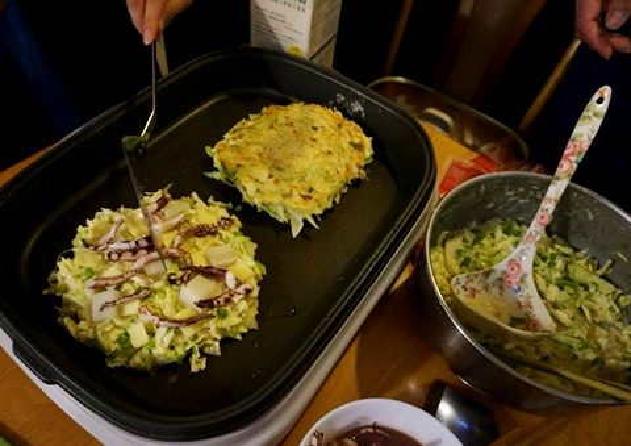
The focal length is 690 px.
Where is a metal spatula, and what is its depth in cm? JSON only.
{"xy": [138, 151], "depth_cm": 65.9}
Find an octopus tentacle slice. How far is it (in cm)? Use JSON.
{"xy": [138, 267], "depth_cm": 57.1}
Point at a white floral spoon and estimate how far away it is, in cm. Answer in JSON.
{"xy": [514, 272], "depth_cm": 57.4}
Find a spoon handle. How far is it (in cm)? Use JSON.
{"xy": [569, 162], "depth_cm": 56.1}
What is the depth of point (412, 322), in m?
0.606
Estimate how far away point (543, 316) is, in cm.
56.3
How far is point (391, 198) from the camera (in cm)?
67.9
